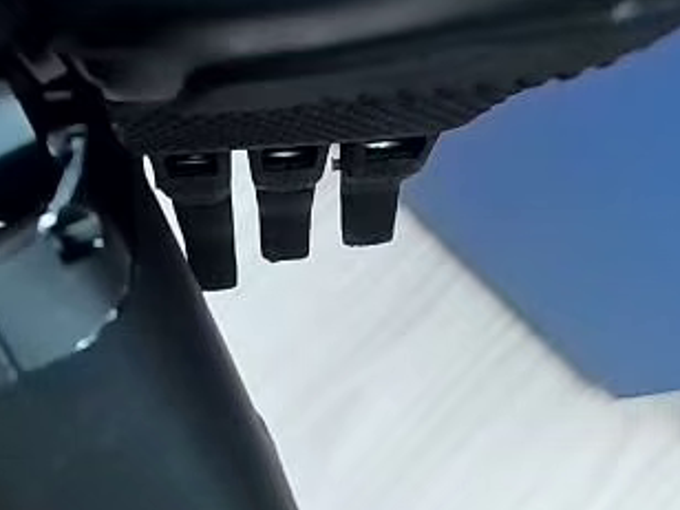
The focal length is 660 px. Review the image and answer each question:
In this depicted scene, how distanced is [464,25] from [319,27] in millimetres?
12

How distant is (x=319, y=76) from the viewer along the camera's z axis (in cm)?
6.4

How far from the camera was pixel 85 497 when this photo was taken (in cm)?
6.7

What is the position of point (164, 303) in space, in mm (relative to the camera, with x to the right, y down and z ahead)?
(-19, 5, 70)

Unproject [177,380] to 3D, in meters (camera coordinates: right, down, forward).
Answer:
(-0.018, 0.014, 0.071)

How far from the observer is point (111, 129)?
6.9 centimetres

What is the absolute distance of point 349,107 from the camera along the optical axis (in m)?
0.072

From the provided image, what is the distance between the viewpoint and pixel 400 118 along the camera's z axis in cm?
7.6

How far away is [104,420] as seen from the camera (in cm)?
6.4

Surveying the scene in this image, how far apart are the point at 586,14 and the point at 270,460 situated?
0.060 m

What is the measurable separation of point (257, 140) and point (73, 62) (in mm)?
26

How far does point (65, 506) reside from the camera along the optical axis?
0.066m

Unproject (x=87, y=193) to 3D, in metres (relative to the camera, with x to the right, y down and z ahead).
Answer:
(-0.025, -0.006, 0.062)

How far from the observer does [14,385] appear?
5.9 cm

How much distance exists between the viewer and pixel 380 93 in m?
0.070

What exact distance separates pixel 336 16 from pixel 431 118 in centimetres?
2.4

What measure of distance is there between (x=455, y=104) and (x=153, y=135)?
32 millimetres

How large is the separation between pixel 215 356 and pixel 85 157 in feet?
0.096
